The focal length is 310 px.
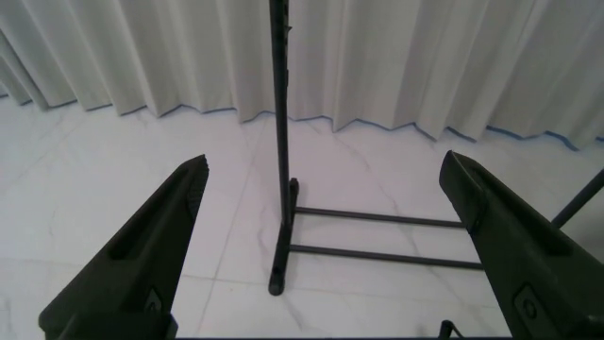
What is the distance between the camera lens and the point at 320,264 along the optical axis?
86.3 centimetres

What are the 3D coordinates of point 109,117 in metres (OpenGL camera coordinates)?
(-0.850, 0.242, -1.355)

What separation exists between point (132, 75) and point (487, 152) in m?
1.516

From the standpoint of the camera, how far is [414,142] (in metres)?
1.289

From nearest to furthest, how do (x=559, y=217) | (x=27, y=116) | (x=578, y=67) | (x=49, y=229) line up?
(x=559, y=217), (x=49, y=229), (x=578, y=67), (x=27, y=116)

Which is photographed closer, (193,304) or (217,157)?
(193,304)

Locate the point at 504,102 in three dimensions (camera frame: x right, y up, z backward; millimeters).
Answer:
(834, 283, -1241)

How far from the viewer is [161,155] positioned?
118.6cm

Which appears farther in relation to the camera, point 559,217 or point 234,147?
point 234,147

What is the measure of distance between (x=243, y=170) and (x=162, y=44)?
23.72 inches

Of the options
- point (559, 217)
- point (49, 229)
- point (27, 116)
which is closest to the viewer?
point (559, 217)

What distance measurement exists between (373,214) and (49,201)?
42.28 inches

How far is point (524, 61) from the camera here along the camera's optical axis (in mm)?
1114

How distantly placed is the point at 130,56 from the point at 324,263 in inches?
43.52

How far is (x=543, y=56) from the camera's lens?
109.3 cm

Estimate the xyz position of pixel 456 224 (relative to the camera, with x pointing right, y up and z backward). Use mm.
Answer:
(489, -165, -957)

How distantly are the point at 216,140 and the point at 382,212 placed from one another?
28.03 inches

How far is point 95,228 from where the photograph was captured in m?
0.938

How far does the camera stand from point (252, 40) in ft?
3.780

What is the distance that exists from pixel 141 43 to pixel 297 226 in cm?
91.3

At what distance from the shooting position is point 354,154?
1.216 metres

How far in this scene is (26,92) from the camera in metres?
1.329
